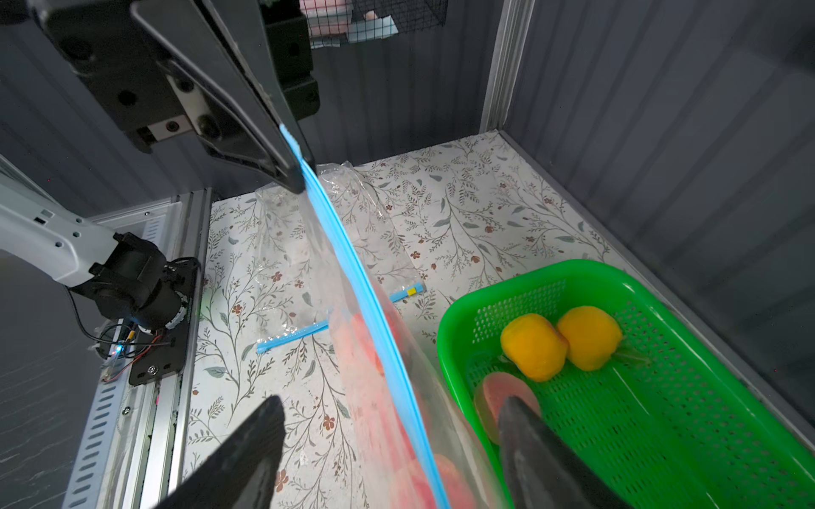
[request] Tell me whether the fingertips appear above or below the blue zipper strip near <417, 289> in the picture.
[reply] In the picture, the fingertips are below the blue zipper strip near <417, 289>.
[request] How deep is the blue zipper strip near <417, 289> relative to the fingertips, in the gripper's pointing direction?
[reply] The blue zipper strip near <417, 289> is 0.337 m ahead.
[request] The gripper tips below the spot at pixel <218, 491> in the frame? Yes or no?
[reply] No.
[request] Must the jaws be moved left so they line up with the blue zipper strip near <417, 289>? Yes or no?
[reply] No.
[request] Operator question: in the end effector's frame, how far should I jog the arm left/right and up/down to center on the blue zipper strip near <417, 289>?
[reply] To center the blue zipper strip near <417, 289> on the tool axis, the gripper moves 0.034 m right and 0.179 m down.
